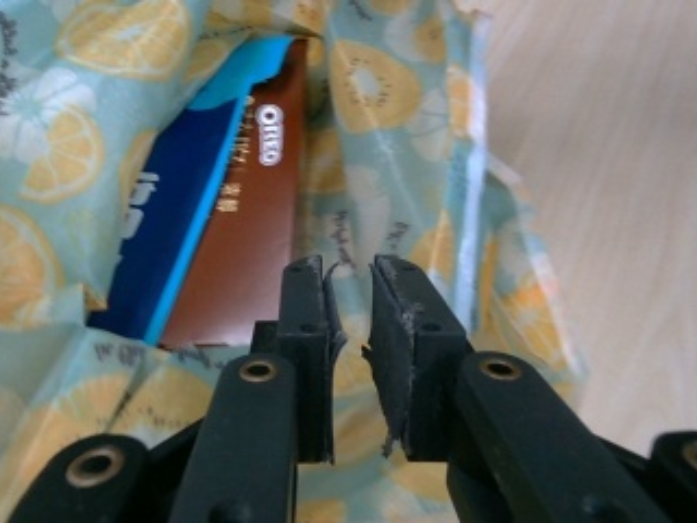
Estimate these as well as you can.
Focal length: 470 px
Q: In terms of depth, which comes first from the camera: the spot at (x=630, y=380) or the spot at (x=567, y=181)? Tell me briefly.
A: the spot at (x=630, y=380)
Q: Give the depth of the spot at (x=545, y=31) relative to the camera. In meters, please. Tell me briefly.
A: About 0.357 m from the camera.
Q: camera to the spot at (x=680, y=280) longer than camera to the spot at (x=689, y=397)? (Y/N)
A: Y
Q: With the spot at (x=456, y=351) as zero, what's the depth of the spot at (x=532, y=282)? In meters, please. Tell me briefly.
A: Roughly 0.138 m farther from the camera.
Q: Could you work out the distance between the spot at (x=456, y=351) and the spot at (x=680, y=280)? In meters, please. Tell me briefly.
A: roughly 0.214 m
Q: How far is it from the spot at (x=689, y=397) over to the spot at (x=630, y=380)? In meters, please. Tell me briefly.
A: Around 0.022 m, point to point.
